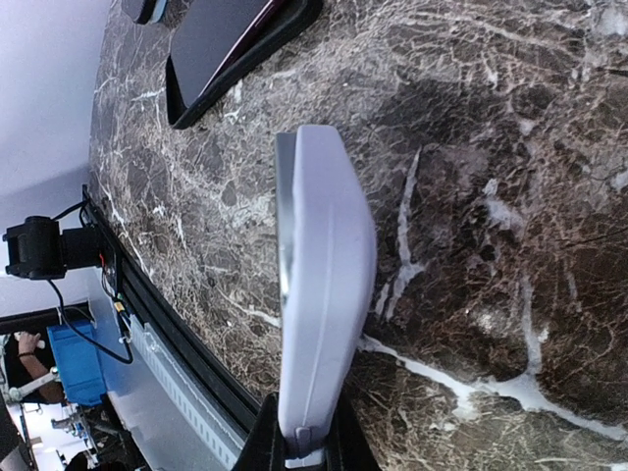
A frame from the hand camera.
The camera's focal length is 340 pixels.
From the lens, the spot at (232, 378) is about 23.3 centimeters away.
From the camera's viewpoint, the farther of the spot at (131, 372) and the spot at (456, 239) is the spot at (131, 372).
The direct distance between the spot at (131, 372) and the spot at (456, 239) works out to 50.9 centimeters.
The camera is separated from the spot at (452, 201) by 11.3 centimeters.
The estimated depth of the spot at (233, 30) from the camera is 16.1 centimeters.
The depth at the spot at (326, 453) is 6.5 centimeters.
Seen from the camera, the spot at (337, 119) lies at a depth of 14.4 centimeters.
